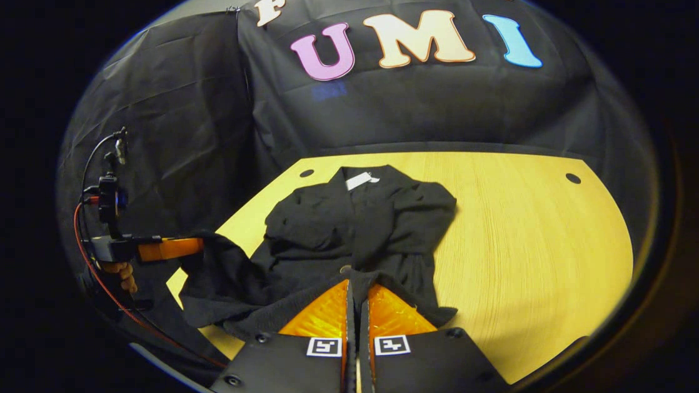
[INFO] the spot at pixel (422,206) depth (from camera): 363 millimeters
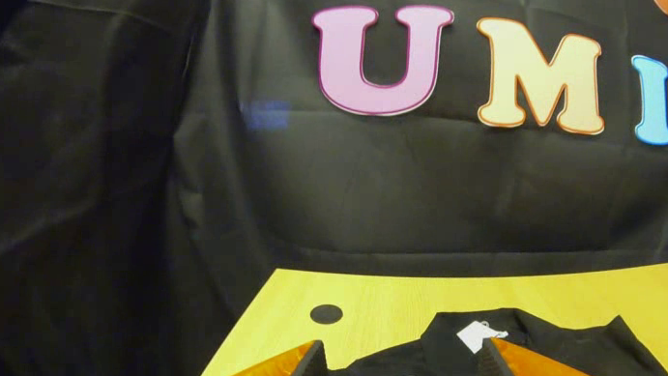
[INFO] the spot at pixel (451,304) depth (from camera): 448 millimeters
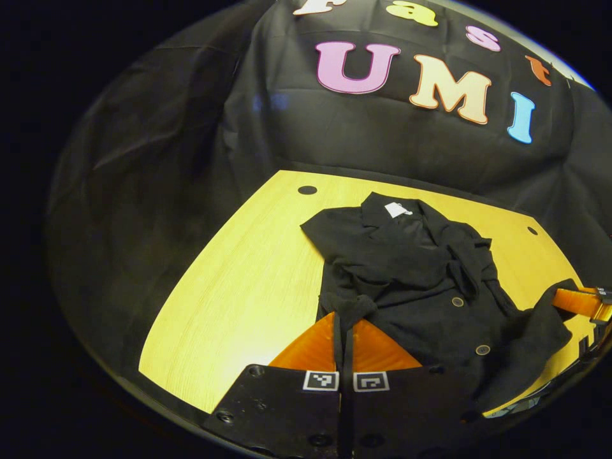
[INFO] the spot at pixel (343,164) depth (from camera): 782 millimeters
